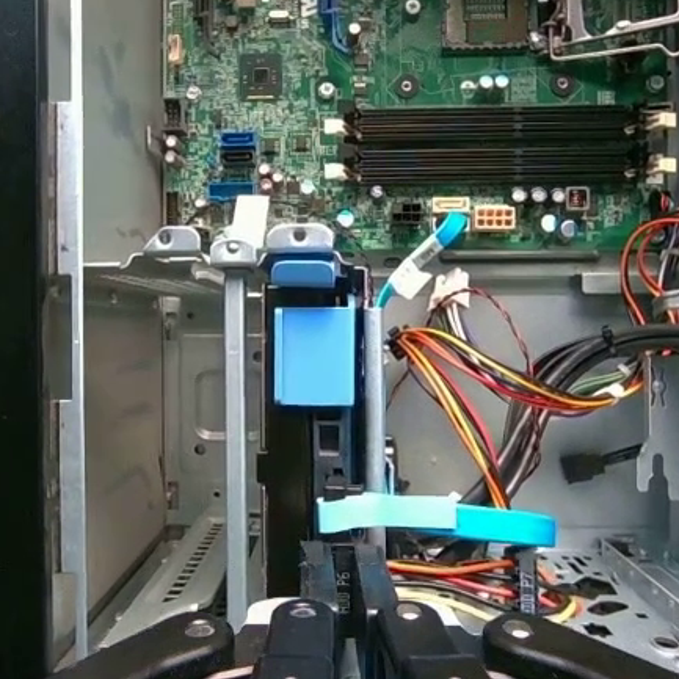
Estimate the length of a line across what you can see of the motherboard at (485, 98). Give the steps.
Physical span ≈ 24.1 cm
Endpoints: (165, 98), (667, 98)
Apparent span = 667 − 165 = 502 px
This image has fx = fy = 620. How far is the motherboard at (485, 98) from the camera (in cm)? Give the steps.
Depth = focal length × physical span / apparent span = 620 × 24.1 / 502 = 29.8 cm
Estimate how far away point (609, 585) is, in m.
0.267
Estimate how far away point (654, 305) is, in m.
0.280
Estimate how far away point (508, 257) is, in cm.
30.5
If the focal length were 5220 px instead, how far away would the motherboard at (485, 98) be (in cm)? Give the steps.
Depth = focal length × physical span / apparent span = 5220 × 24.1 / 502 = 250.6 cm
